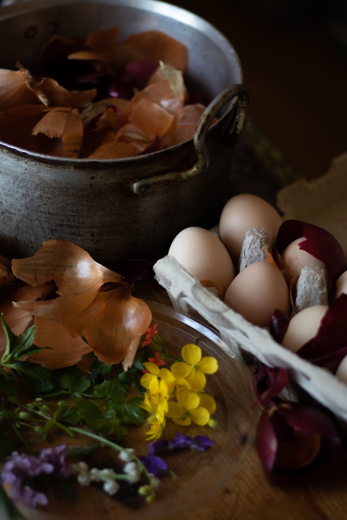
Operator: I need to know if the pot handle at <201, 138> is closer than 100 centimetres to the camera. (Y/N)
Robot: Y
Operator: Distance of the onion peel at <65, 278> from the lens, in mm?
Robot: 614 millimetres
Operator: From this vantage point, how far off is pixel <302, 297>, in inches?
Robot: 23.3 inches
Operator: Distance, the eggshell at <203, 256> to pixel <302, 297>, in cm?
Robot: 7.4 centimetres
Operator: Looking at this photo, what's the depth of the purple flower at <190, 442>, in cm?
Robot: 56.3 centimetres
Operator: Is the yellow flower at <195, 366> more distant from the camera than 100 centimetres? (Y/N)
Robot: N
